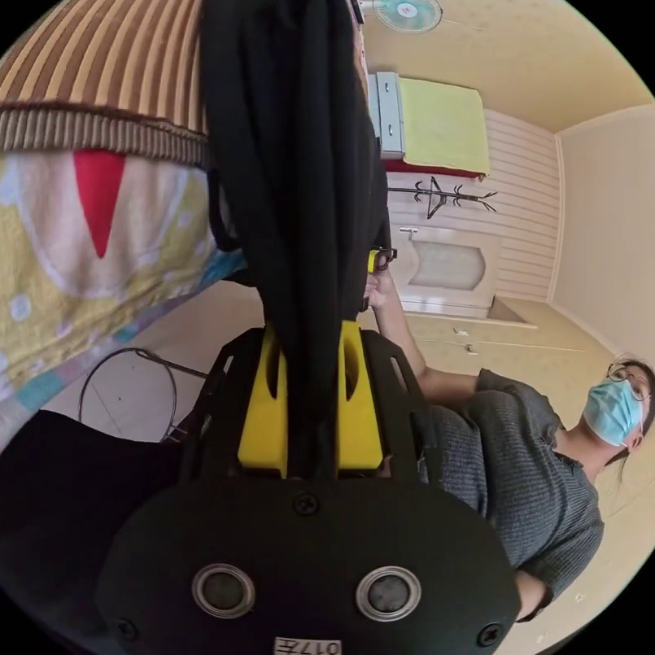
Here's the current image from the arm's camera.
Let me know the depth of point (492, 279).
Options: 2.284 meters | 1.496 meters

2.284 meters

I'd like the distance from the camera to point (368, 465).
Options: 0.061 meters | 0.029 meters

0.061 meters

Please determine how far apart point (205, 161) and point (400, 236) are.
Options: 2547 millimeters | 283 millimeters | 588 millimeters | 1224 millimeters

2547 millimeters

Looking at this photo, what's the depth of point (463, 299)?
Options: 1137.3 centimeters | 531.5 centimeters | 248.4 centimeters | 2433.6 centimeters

248.4 centimeters

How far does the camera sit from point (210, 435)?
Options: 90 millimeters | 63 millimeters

63 millimeters

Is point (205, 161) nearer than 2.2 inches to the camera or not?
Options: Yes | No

No

